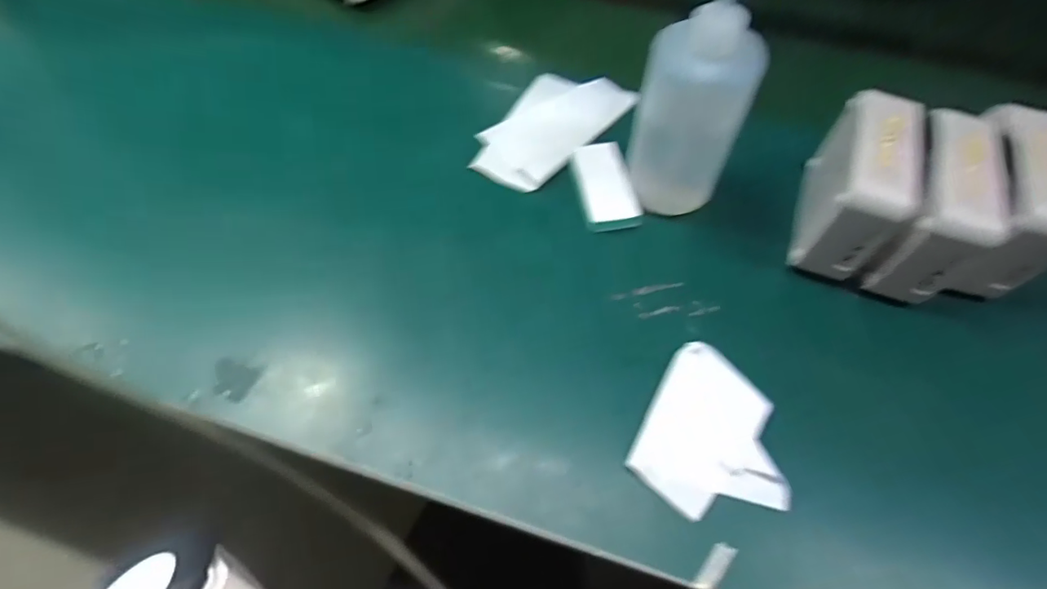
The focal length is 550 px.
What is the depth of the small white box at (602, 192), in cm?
49.9
